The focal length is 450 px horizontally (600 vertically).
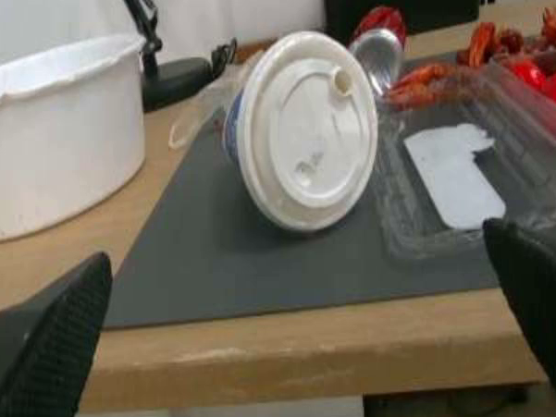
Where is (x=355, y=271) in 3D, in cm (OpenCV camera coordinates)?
(4.2, 2.6, 24.6)

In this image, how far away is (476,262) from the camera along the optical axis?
0.229 meters

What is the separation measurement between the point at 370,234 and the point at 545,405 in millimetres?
1095

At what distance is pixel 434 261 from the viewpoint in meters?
0.238

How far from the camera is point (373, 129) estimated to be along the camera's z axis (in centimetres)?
28.0

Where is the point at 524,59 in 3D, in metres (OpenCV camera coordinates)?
(0.198, -0.090, 0.371)

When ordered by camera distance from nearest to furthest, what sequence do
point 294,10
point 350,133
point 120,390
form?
point 120,390 < point 350,133 < point 294,10

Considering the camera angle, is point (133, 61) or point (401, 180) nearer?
point (401, 180)

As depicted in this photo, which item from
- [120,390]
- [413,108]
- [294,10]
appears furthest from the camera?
[294,10]

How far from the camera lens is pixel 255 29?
77.2 centimetres

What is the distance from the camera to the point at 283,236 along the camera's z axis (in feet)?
0.949

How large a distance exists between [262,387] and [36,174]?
0.250 m

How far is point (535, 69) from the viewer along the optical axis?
0.358 meters

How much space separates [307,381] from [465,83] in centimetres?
27.3

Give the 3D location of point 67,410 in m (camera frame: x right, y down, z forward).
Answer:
(-0.046, 0.033, 0.095)

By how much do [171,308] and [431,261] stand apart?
14.3 cm

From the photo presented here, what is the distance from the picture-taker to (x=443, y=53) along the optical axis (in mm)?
566

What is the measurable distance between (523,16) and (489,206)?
49.5cm

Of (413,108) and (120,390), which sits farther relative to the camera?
(413,108)

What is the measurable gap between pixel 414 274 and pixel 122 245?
0.691ft

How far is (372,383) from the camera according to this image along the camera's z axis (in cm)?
20.7

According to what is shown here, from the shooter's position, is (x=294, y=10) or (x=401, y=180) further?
(x=294, y=10)

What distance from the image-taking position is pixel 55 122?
1.139ft
